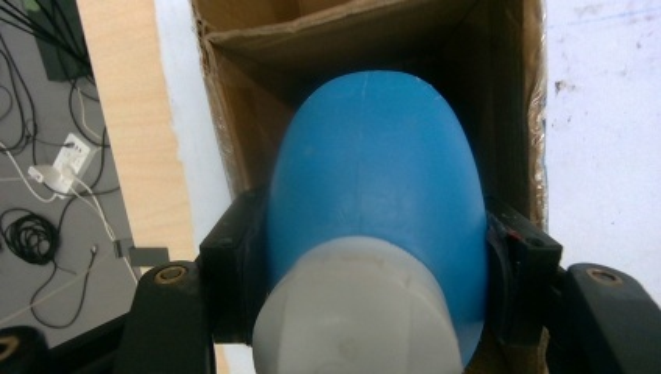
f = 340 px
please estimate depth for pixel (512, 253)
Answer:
Approx. 7 cm
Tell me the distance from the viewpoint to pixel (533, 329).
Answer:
Approx. 7 cm
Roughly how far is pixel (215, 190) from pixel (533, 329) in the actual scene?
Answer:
Approx. 27 cm
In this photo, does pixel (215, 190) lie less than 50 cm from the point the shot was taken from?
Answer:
Yes
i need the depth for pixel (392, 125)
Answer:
Approx. 8 cm
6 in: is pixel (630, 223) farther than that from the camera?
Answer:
Yes
